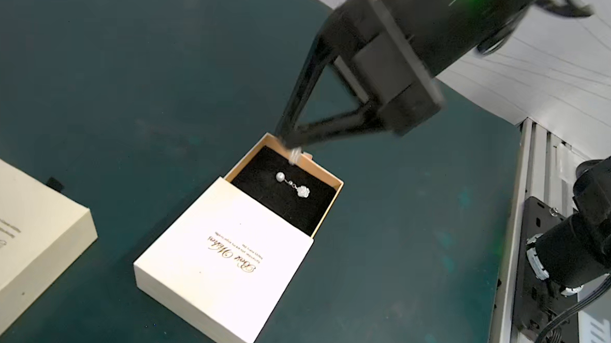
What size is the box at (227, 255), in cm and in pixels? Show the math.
True size ≈ 15.6 cm
Edge pixels: (183, 318), (291, 165)
Size in the image = √((291 - 183)² + (318 - 165)²) = 187 px
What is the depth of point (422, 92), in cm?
17.2
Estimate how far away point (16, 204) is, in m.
0.216
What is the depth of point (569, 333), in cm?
34.8
